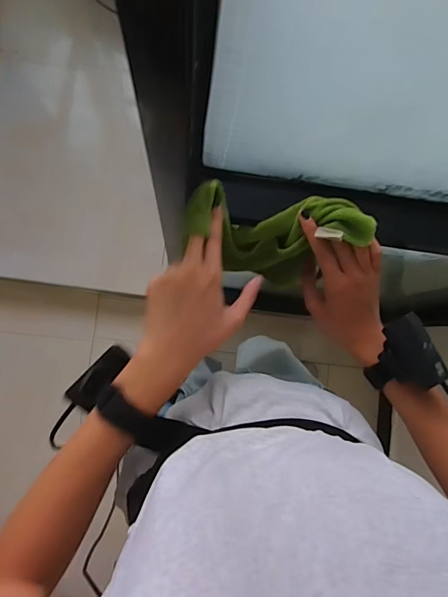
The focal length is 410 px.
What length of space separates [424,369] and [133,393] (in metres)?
0.27

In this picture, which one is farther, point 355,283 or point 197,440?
point 355,283

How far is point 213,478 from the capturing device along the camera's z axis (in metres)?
0.27

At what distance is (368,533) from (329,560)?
0.03 m

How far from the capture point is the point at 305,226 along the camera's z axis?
0.41m

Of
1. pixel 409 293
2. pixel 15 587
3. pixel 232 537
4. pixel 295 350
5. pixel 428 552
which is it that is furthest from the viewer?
pixel 295 350

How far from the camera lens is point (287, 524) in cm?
22.3

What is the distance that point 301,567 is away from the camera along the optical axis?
0.20m

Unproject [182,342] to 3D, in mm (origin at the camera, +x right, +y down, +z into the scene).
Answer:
(-37, 40, 369)

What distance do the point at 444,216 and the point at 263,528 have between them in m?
1.18

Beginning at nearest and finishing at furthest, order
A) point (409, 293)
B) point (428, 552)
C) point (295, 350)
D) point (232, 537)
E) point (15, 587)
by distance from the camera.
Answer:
point (428, 552)
point (232, 537)
point (15, 587)
point (409, 293)
point (295, 350)

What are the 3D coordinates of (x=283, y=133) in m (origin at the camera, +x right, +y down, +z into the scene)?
(0.158, -0.435, 1.087)

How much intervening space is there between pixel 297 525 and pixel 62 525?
218mm

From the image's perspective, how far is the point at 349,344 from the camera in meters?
0.45

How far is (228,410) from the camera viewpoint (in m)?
0.39

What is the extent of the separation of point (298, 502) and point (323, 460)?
0.137 feet

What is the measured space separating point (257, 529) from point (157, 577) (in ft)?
0.19

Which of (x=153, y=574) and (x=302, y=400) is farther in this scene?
(x=302, y=400)

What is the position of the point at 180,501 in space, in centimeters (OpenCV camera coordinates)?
(-2.7, 12.4, 25.2)

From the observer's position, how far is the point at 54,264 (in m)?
1.61

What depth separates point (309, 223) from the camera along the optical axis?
41.0cm

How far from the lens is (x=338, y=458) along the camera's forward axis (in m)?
0.27
